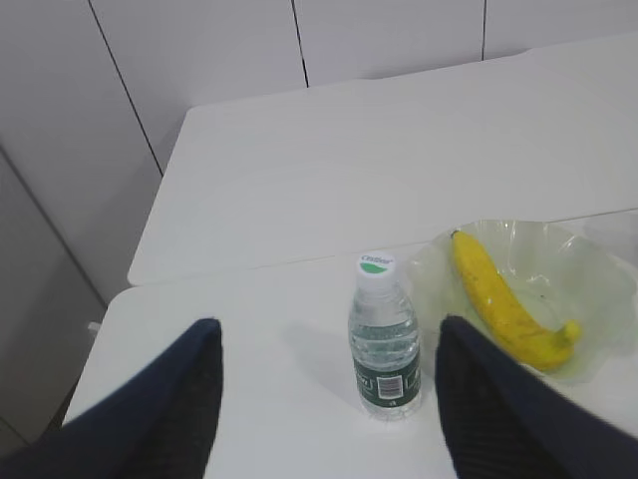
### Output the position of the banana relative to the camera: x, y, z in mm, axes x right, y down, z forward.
[191, 109, 433]

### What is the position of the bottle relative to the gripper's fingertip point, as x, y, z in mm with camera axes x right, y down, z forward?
[49, 51, 261]

